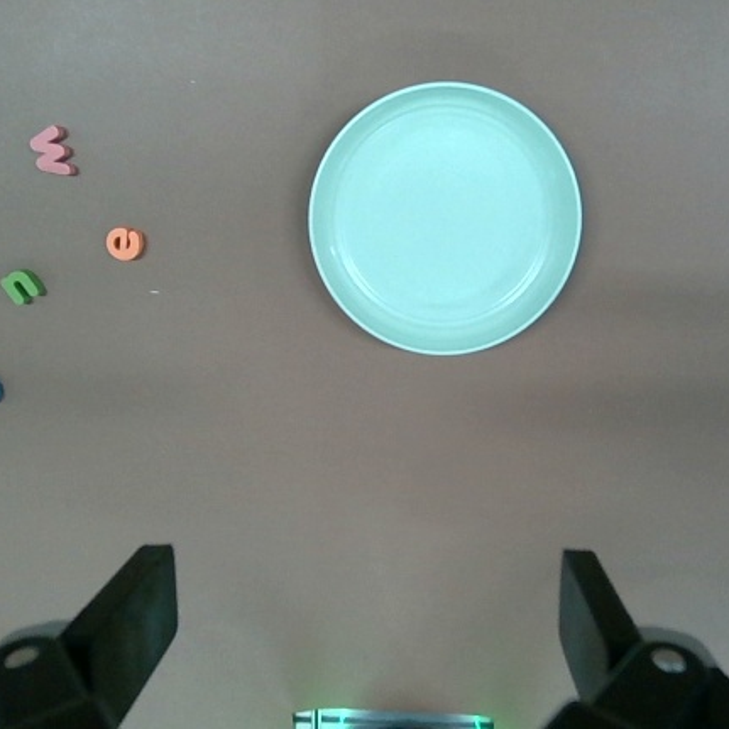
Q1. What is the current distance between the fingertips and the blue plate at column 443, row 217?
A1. 360 mm.

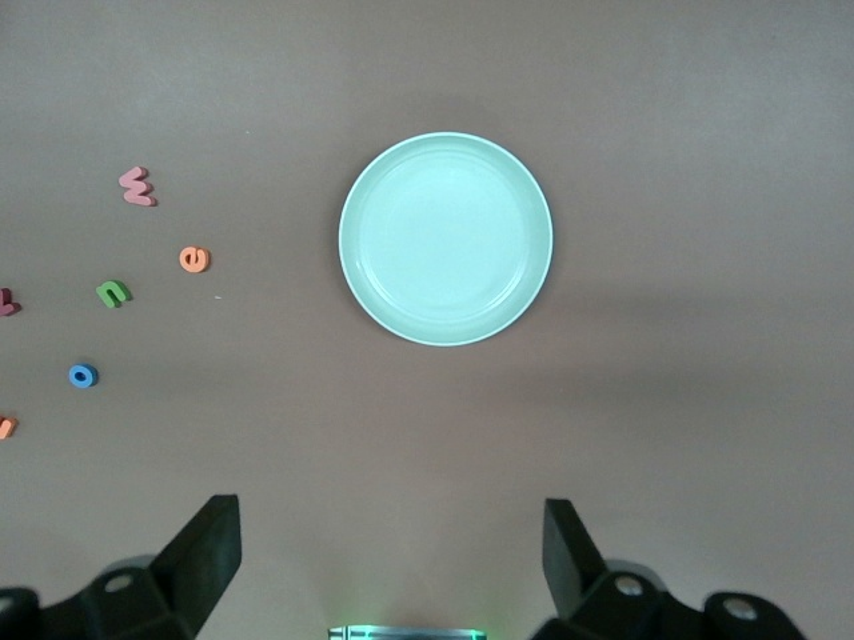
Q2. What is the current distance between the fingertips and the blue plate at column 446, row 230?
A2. 363 mm.

